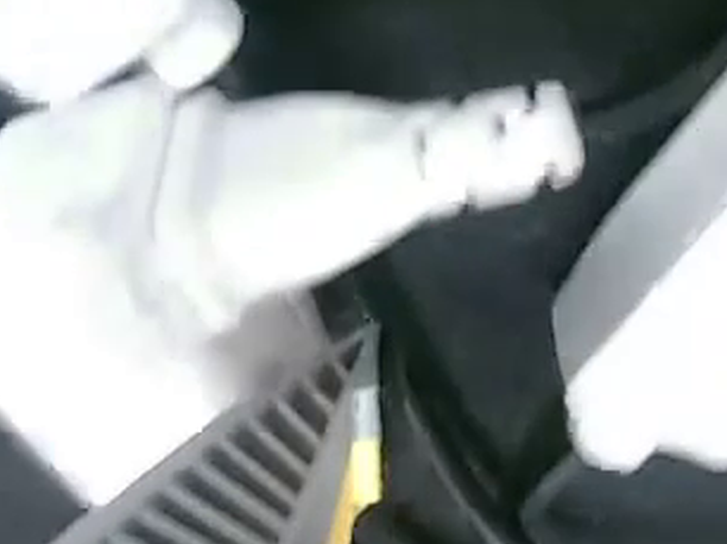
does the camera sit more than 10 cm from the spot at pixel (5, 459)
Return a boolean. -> True
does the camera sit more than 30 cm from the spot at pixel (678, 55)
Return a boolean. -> False
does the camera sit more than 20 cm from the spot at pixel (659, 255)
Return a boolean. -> False
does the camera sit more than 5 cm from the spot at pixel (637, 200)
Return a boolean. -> True
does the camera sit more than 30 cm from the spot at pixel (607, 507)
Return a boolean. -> False
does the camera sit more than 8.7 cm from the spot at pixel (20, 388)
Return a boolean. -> True
